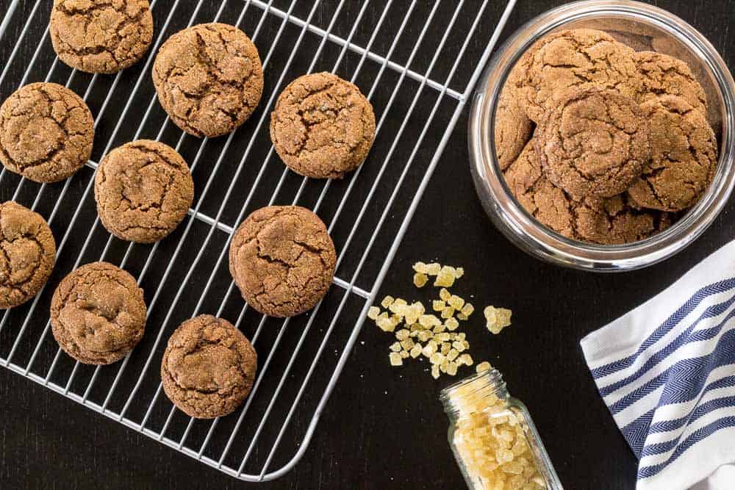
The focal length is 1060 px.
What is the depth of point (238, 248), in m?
0.690
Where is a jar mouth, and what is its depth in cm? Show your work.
Location: (472, 390)
Edges: (442, 402), (502, 379)
Size in the image = √((502 − 442)² + (402 − 379)²) = 64 px
Actual size ≈ 4.2 cm
Depth = focal length × actual size / size in the image = 1060 × 4.2 / 64 = 69.6 cm
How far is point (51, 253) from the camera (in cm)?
71.1
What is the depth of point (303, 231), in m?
0.688
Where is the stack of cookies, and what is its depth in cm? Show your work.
Location: (603, 137)
Edges: (506, 81), (702, 194)
Size in the image = √((702 − 506)² + (194 − 81)²) = 226 px
Actual size ≈ 13.0 cm
Depth = focal length × actual size / size in the image = 1060 × 13.0 / 226 = 61.0 cm
